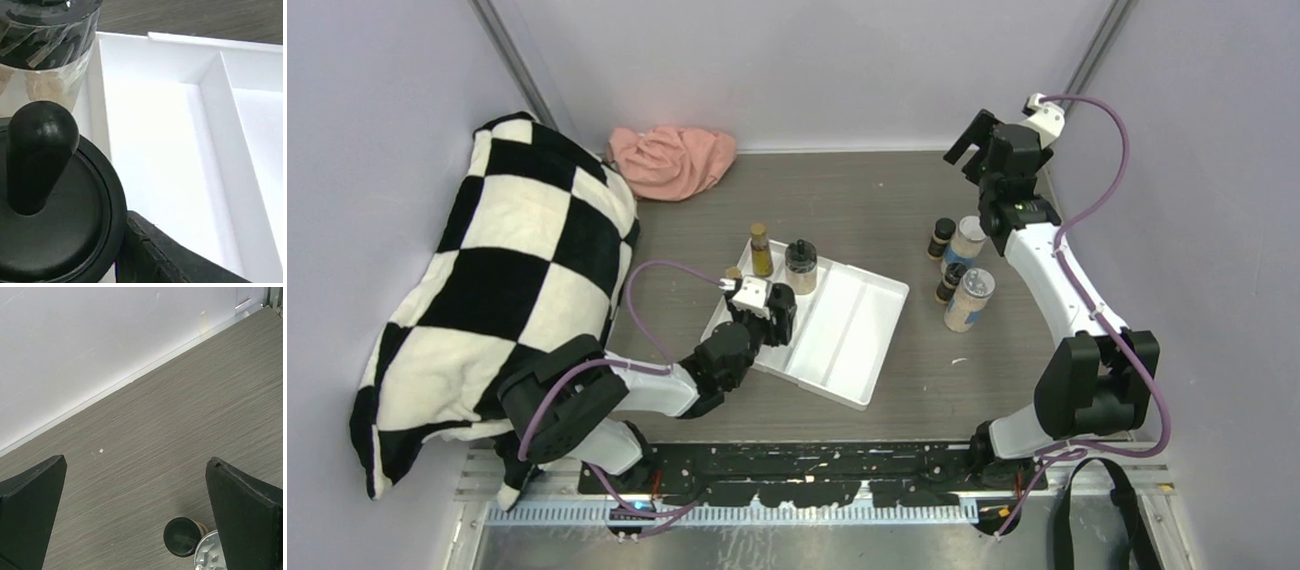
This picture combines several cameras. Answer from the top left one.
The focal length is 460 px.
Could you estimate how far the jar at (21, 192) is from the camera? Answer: 11.2 cm
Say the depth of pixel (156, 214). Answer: 26.7 cm
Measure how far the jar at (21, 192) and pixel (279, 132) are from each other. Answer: 25.6 cm
